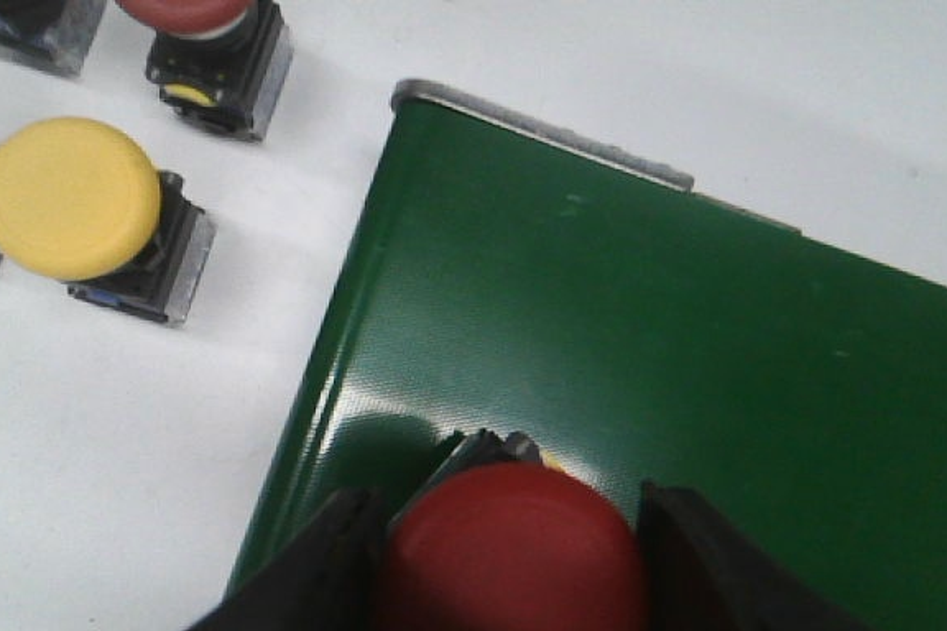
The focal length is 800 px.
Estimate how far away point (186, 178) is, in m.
0.261
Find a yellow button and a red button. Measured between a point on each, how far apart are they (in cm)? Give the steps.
Yellow button: pixel (71, 189), depth ~ 18.3 cm
Red button: pixel (513, 587), depth ~ 10.7 cm
Difference in the image plane ~ 12.1 cm
Depth difference = 18.3 - 10.7 = 7.6 cm
Straight-line distance = sqrt(difference in the image plane**2 + depth difference**2) = sqrt(12.1**2 + 7.6**2) = 14.3 cm
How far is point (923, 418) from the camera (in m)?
0.215
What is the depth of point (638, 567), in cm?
11.5
